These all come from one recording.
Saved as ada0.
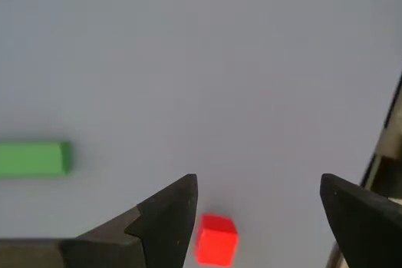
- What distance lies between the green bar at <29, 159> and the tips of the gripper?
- 16.8 cm
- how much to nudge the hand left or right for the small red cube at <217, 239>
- left 2.6 cm
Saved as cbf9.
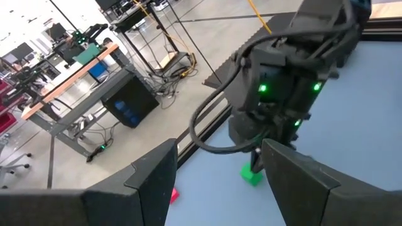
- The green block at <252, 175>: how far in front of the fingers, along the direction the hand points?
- 23.5 cm
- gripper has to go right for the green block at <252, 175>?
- yes
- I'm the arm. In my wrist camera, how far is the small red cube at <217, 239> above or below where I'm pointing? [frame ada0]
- down 8.6 cm
